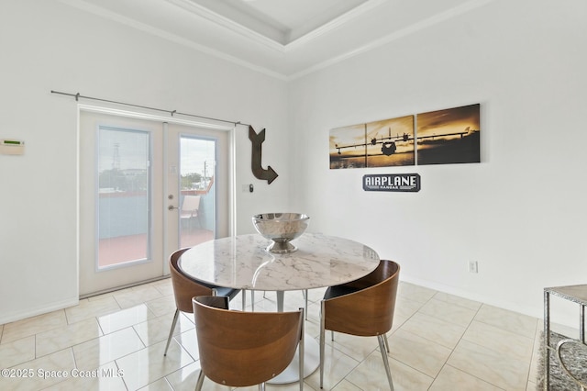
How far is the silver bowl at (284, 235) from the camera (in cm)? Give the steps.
Edges: (252, 221), (308, 221)
Physical span ~ 37.8 cm
Span in the image = 308 - 252 = 56 px
Focal length ~ 270 px
Depth = focal length * physical span / span in the image = 270 * 37.8 / 56 = 182.2 cm
